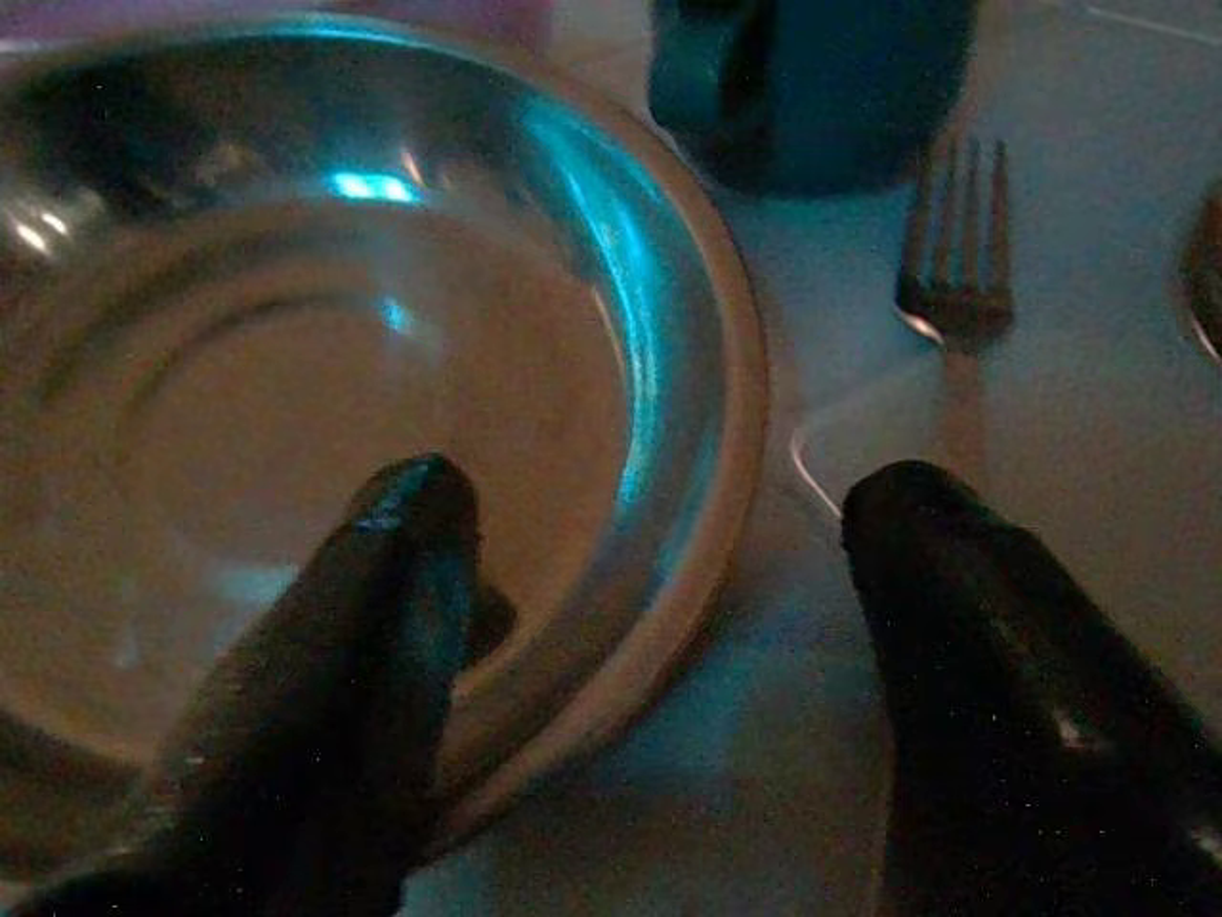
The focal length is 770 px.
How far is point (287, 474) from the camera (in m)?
0.137
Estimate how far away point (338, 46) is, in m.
0.147
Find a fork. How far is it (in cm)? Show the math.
Pixel: (951, 287)
Endpoints: (900, 313), (1012, 313)
Size in the image = 1012 − 900 = 112 px
Physical size ≈ 2.1 cm
Distance from the camera = focal length × physical size ÷ size in the image = 770 × 2.1 ÷ 112 = 14.4 cm
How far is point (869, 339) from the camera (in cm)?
14.6
